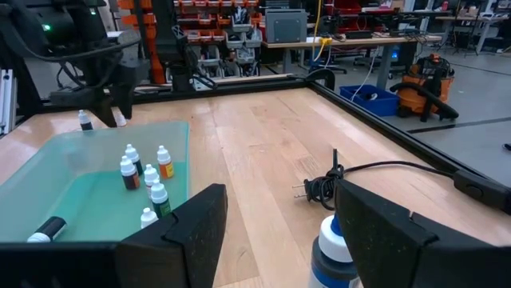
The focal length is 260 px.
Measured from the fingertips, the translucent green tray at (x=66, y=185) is 39 cm away.
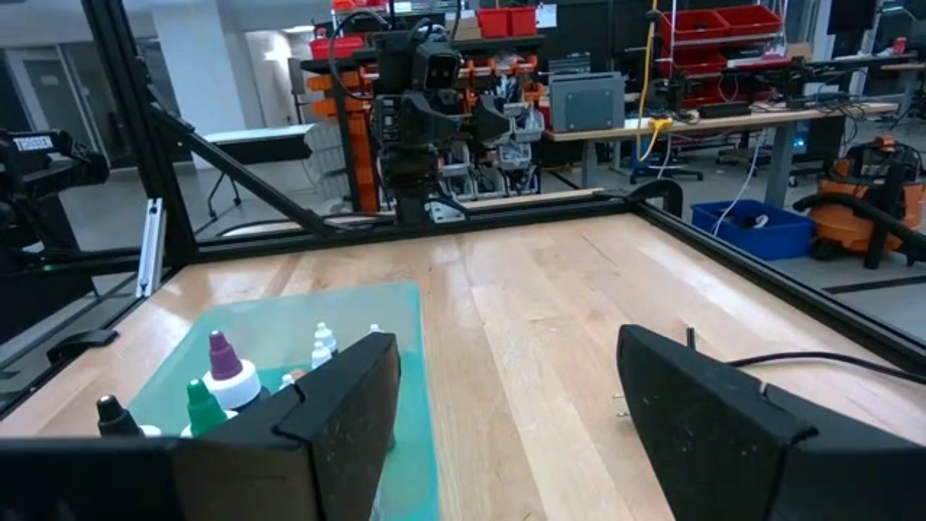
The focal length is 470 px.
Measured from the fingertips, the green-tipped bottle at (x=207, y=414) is 19 cm away.
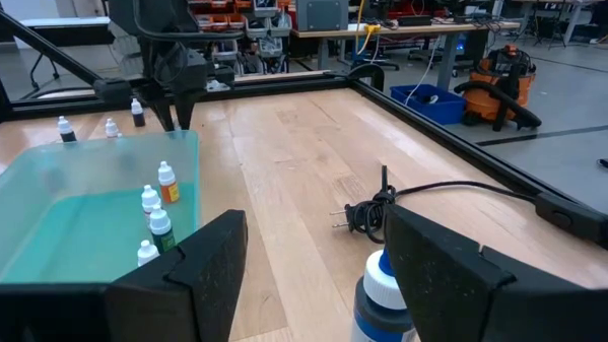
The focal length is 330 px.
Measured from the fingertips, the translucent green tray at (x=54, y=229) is 36 cm away.
